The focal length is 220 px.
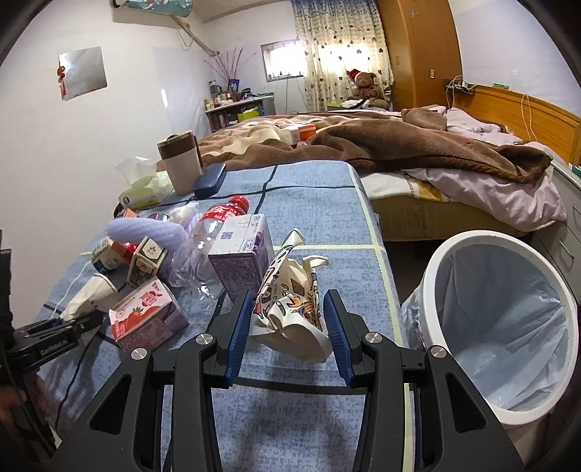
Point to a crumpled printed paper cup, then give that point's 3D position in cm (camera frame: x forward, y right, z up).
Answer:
(294,326), at (10.4, 0.5, -4.2)

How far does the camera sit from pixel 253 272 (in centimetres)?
16.4

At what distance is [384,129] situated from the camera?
23.27 inches

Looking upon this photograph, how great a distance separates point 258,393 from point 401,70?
2529 mm

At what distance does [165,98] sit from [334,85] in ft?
6.03

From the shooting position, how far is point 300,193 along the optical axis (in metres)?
0.35

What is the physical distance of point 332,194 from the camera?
33.7cm

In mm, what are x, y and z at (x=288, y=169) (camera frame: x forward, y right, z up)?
(468, 7, 156)

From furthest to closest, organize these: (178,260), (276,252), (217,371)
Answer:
(276,252) → (178,260) → (217,371)

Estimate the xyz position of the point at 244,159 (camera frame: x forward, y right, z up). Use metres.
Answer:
(0.706, -0.135, 0.271)

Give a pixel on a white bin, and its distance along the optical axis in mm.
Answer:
(431, 283), 172 mm

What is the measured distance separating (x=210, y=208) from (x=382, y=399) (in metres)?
0.24

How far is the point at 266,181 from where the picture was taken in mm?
426

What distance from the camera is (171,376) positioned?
0.06 m

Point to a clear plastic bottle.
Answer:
(214, 224)

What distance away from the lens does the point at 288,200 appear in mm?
348

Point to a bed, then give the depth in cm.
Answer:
(418, 152), 53.9 cm

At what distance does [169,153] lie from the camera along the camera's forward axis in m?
0.41

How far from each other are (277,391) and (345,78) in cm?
281.6

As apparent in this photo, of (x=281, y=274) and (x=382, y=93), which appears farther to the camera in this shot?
(x=382, y=93)

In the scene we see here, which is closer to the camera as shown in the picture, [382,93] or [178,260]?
[178,260]

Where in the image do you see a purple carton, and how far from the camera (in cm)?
(239,254), 15.5 cm
